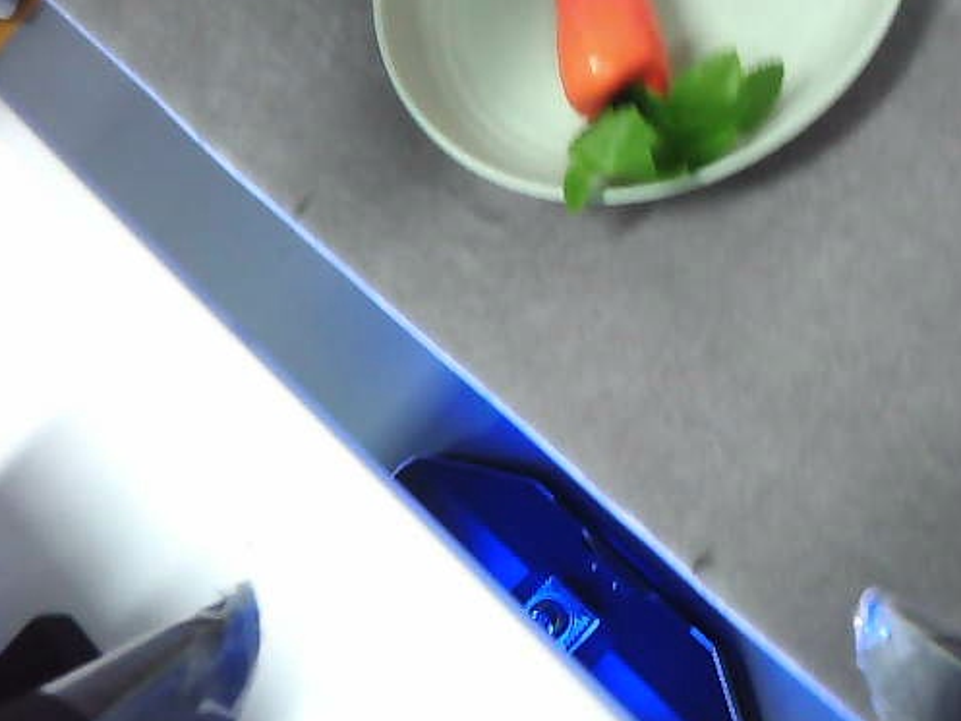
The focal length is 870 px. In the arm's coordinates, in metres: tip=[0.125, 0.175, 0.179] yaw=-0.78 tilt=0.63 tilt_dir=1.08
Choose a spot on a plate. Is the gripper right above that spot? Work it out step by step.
Plate: at (495, 101)
Spot straight below the gripper: (662, 634)
Offset right in the picture ≈ -0.063 m
Offset up in the picture ≈ 0.206 m
Picture right, in the arm's axes = (cos(yaw), sin(yaw)) = (cos(-0.78), sin(-0.78)) = (0.711, -0.703)
Picture up, in the arm's axes = (-sin(yaw), cos(yaw)) = (0.703, 0.711)
Move = offset right · picture right + offset up · picture up = -0.063 · (0.711, -0.703) + 0.206 · (0.703, 0.711) = (0.100, 0.191) m
Goal = tip + move = (0.125, 0.175) + (0.100, 0.191) = (0.225, 0.366) m
Distance to move = √(0.100² + 0.191²) = 0.216 m
Lined up (within 0.02 m)? 0.216 ≥ 0.02, so no
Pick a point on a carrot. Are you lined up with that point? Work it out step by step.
Carrot: at (608, 43)
Spot straight below the gripper: (662, 634)
Offset right in the picture ≈ -0.012 m
Offset up in the picture ≈ 0.196 m
Picture right, in the arm's axes = (cos(yaw), sin(yaw)) = (cos(-0.78), sin(-0.78)) = (0.711, -0.703)
Picture up, in the arm's axes = (-sin(yaw), cos(yaw)) = (0.703, 0.711)
Move = offset right · picture right + offset up · picture up = -0.012 · (0.711, -0.703) + 0.196 · (0.703, 0.711) = (0.129, 0.148) m
Goal = tip + move = (0.125, 0.175) + (0.129, 0.148) = (0.254, 0.323) m
Distance to move = √(0.129² + 0.148²) = 0.196 m
Lined up (within 0.02 m)? 0.196 ≥ 0.02, so no
